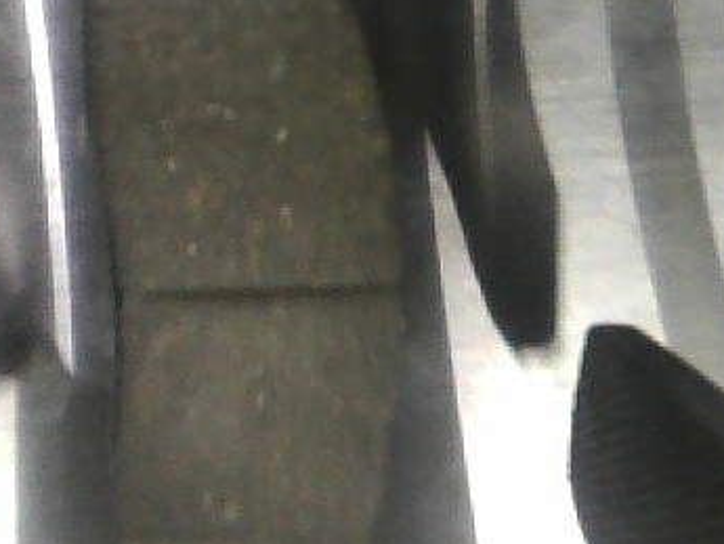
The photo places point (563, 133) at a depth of 13.3 centimeters.
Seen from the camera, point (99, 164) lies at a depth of 12.3 centimeters.
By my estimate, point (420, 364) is 14.0 centimeters from the camera.
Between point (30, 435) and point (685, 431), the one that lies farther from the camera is point (30, 435).
